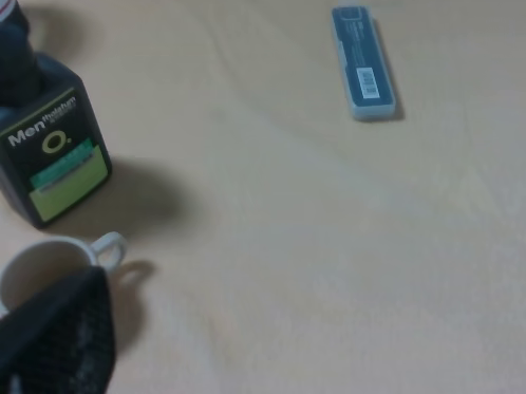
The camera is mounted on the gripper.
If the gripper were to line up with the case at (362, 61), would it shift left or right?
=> right
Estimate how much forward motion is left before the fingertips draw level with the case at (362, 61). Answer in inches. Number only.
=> 16.0
